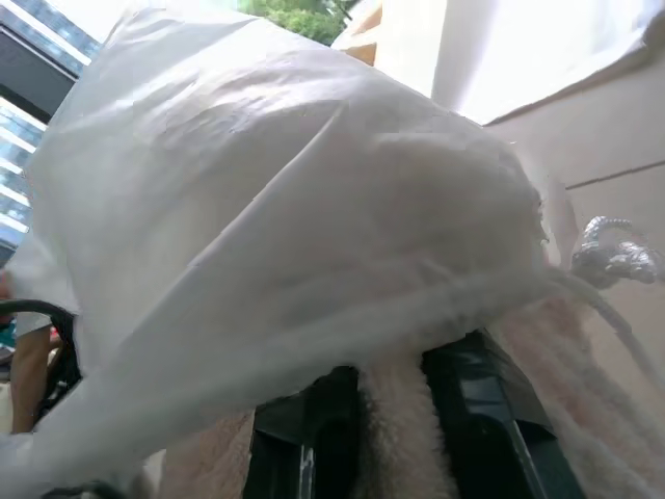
Operator: Does the towel at <400, 457> fall at a range of less than 8 cm from the camera?
Robot: yes
Operator: What's the distance to the surface at <443, 191> from the camera position, in centimeters?
Robot: Estimated at 7.0 cm.
Operator: What is the depth value of the surface at <339, 147>, in centimeters?
Robot: Somewhere near 7.4 cm.
